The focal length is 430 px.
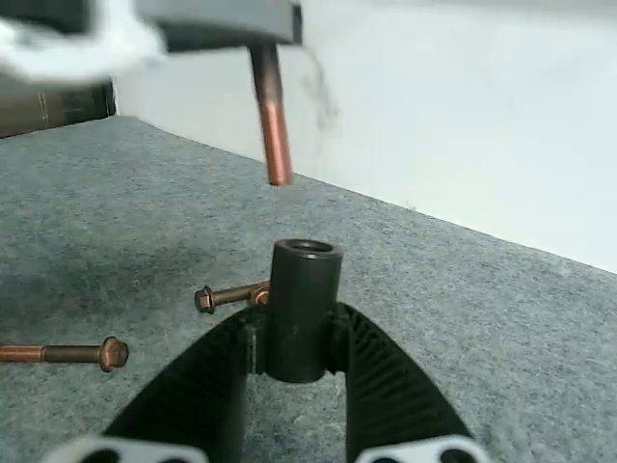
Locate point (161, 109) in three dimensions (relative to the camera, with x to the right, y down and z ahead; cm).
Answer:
(-24.0, -18.7, 66.5)

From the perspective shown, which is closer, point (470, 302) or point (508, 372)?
point (508, 372)

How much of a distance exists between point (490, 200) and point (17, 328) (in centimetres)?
41.2

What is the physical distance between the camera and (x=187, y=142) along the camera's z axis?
631 millimetres

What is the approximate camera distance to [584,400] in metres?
0.268

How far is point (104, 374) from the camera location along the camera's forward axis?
25.6 cm

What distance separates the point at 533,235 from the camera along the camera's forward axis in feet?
1.413

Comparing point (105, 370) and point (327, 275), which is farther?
point (105, 370)

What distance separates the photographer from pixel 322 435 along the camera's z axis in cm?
23.2

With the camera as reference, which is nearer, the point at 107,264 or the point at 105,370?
the point at 105,370

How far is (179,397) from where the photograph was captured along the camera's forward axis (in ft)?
0.278

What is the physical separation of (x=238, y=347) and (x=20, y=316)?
0.262 meters

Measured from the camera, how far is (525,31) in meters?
0.374

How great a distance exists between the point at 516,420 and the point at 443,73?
311 millimetres

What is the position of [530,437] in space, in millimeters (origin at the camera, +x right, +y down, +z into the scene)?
(117, 114, 242)

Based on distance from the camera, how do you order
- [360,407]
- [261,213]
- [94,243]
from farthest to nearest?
[261,213] → [94,243] → [360,407]

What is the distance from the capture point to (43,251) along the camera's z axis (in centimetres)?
36.0

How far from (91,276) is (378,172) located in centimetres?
30.8

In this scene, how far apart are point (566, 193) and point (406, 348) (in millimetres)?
230

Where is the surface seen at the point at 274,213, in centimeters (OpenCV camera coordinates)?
(-4.7, -1.9, 45.5)

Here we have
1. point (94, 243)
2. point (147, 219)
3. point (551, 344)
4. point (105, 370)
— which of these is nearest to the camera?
point (105, 370)

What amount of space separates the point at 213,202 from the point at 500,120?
11.75 inches

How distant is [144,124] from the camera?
0.686 metres
